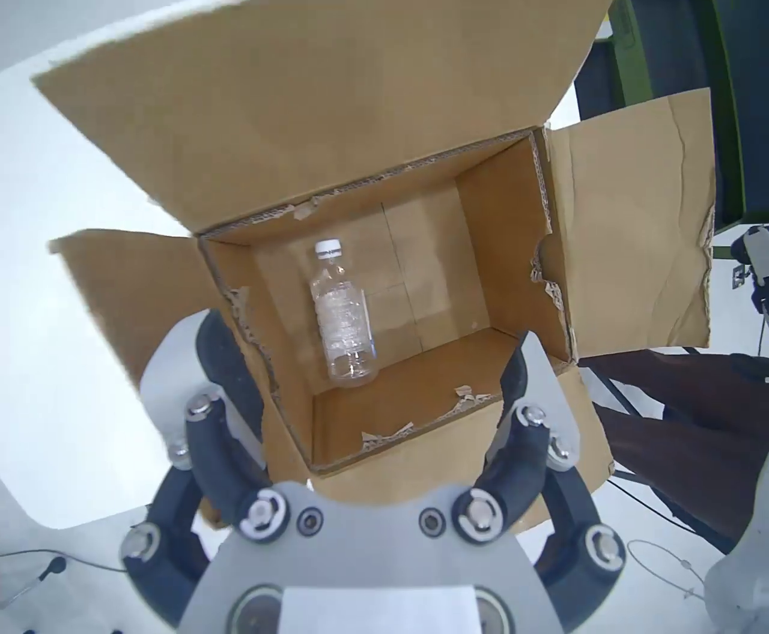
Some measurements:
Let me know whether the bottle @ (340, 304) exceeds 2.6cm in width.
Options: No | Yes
Yes
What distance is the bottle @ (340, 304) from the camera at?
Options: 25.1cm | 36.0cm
36.0cm
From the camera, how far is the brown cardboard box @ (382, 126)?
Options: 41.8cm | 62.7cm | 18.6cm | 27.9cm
18.6cm
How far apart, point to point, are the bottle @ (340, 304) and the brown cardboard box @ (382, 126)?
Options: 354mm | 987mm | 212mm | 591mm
212mm
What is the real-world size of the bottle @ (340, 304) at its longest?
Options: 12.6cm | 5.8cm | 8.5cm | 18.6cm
18.6cm
